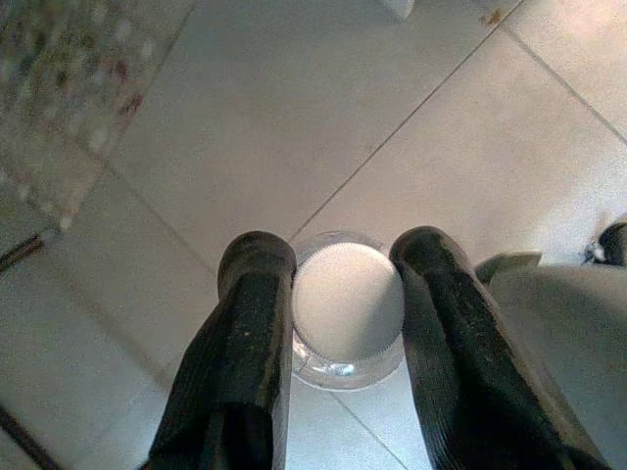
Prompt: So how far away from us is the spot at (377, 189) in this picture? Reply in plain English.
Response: As far as I can tell, the spot at (377, 189) is 62.0cm from the camera.

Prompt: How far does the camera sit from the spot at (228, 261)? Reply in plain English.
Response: The camera's distance to the spot at (228, 261) comes out to 8.9cm.

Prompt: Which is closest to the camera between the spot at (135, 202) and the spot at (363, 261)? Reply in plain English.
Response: Of the spot at (135, 202) and the spot at (363, 261), nearest the camera position is the spot at (363, 261).

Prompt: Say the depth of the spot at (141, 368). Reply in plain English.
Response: The spot at (141, 368) lies at roughly 76.5cm from the camera.

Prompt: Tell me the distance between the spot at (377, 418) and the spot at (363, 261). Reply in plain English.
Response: The straight-line distance between the spot at (377, 418) and the spot at (363, 261) is 67.1cm.

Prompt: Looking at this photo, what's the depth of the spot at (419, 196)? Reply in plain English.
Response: The distance between the lens and the spot at (419, 196) is 60.9cm.

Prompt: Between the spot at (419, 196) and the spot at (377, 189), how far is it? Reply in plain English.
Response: Going straight from the spot at (377, 189) to the spot at (419, 196) covers 6.5cm.

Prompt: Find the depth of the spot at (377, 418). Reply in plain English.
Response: From where the picture was taken, the spot at (377, 418) is about 68.1cm away.

